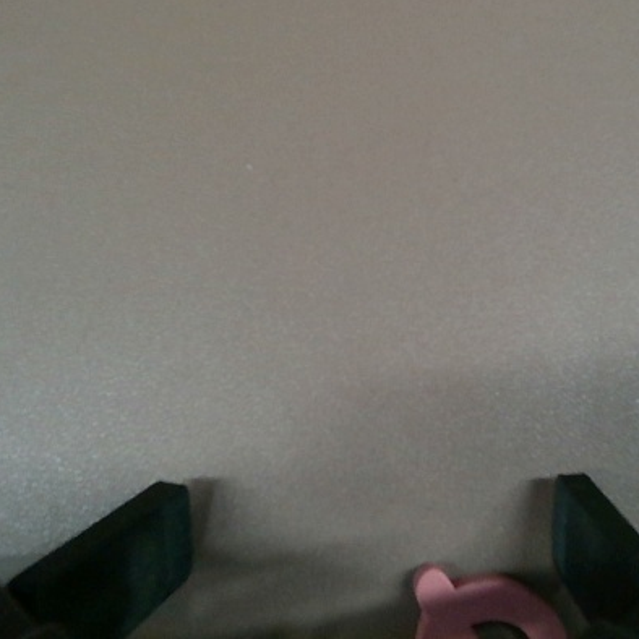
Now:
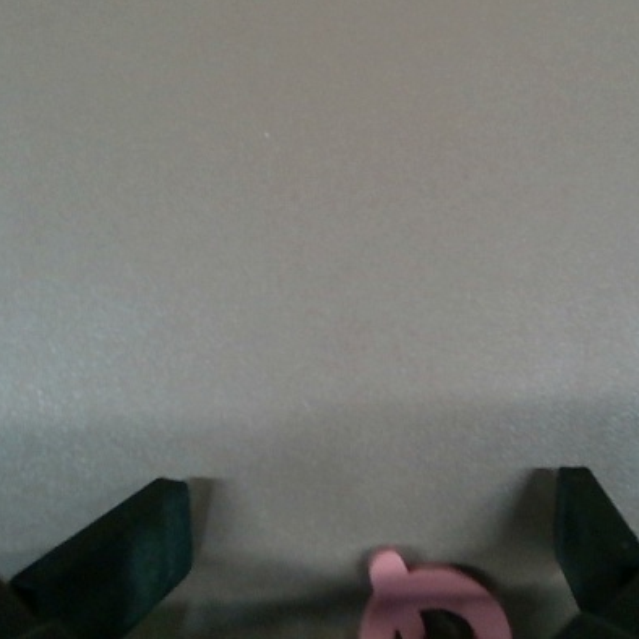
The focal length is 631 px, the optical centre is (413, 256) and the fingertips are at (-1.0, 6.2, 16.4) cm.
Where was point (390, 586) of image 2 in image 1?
[439, 604]
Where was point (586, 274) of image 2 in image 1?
[589, 260]
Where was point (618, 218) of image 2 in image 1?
[613, 199]
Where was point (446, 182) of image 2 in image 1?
[436, 188]
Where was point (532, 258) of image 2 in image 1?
[533, 252]
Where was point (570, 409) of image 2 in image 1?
[593, 398]
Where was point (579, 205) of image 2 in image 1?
[572, 191]
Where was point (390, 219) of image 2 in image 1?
[384, 234]
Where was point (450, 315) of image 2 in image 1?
[458, 321]
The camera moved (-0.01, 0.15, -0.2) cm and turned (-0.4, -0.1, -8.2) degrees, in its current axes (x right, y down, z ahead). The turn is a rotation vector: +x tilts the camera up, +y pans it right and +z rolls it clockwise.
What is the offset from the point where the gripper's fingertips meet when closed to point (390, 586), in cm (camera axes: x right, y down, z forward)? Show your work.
Same point in image 1: (439, 604)
Lens distortion: small
With the camera's turn undone = (439, 604) rotated by (0.4, 0.1, 8.2) degrees = (391, 599)
Parallax in y = 599 - 586 = 13 px
Pixels from centre = 599 - 256 = 343 px
Depth = (focal length * move down - pixels from centre * move ahead) / parallax = (631 * 0.15 - 343 * (-0.2)) / 13 = (94.65 - (-68.6)) / 13 = 163.25 / 13 = 12.6 cm
Right of the camera = (x - centre x) * depth / focal length = (390 - 413) * 12.6 / 631 = -0.5 cm
Down from the camera = (y - centre y) * depth / focal length = (586 - 256) * 12.6 / 631 = 6.6 cm
From the fingertips = (right, down, depth) - fingertips = (-0.5, 6.6, 12.6) - (-1.0, 6.2, 16.4) = (0.5, 0.4, -3.8) cm
Between the fingers? maybe
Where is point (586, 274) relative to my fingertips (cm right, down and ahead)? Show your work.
Same point in image 1: (589, 260)
Lens distortion: small
With the camera's turn undone = (589, 260) rotated by (0.4, 0.1, 8.2) degrees = (588, 281)
Parallax in y = 281 - 274 = 7 px, too small to triangulate
Depth by eye ≈ 15.9 cm
Right of the camera = (x - centre x) * depth / focal length = (586 - 413) * 15.9 / 631 = 4.4 cm
Down from the camera = (y - centre y) * depth / focal length = (274 - 256) * 15.9 / 631 = 0.5 cm
From the fingertips = (right, down, depth) - fingertips = (4.4, 0.5, 15.9) - (-1.0, 6.2, 16.4) = (5.4, -5.7, -0.5) cm
Between the fingers? no
